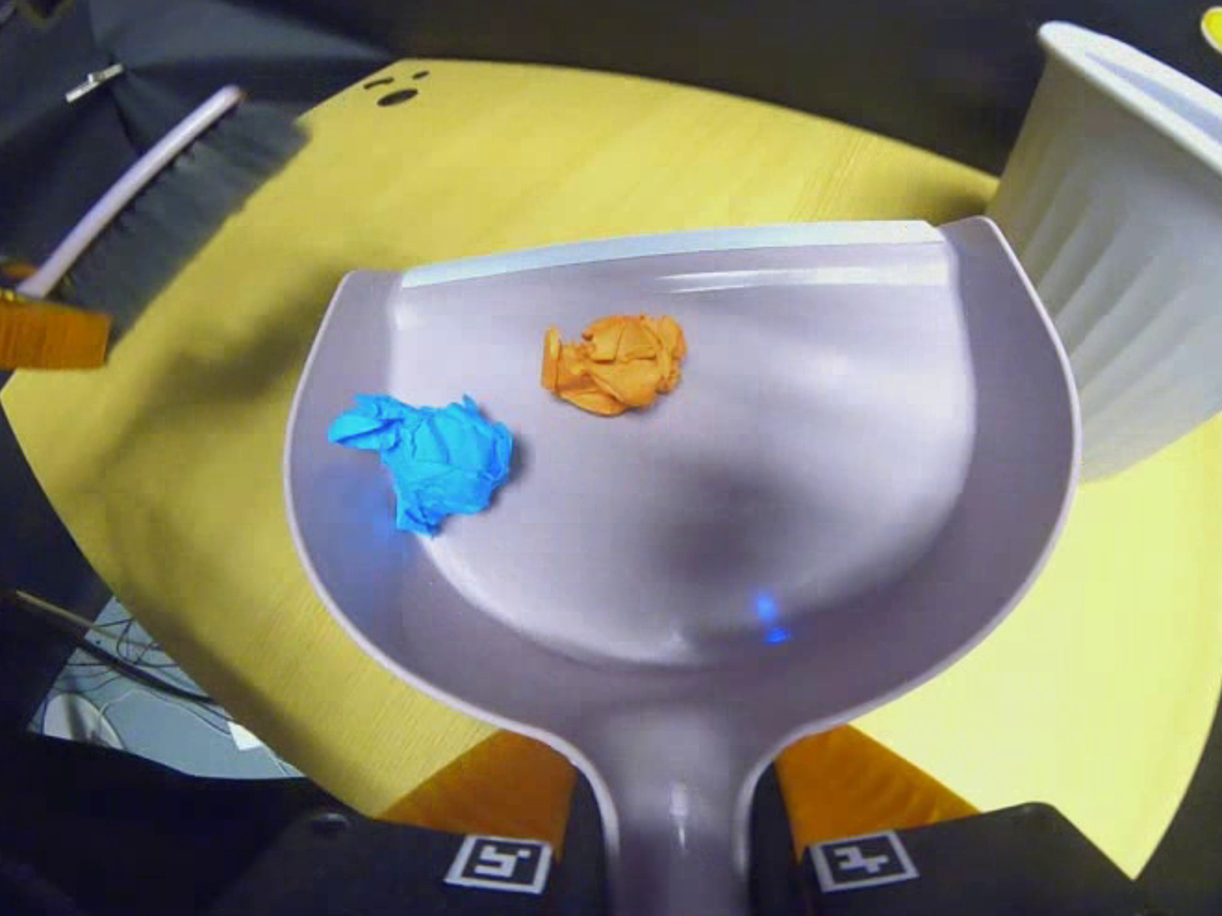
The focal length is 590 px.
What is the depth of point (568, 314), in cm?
17.8
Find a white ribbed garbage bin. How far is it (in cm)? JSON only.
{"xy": [1161, 243], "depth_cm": 12.7}
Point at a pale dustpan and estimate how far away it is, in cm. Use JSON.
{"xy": [763, 494], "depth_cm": 15.7}
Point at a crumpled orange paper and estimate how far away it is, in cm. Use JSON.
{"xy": [614, 362], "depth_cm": 16.8}
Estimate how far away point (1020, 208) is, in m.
0.185
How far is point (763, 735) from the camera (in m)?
0.106
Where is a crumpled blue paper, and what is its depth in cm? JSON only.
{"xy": [429, 457], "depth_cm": 16.1}
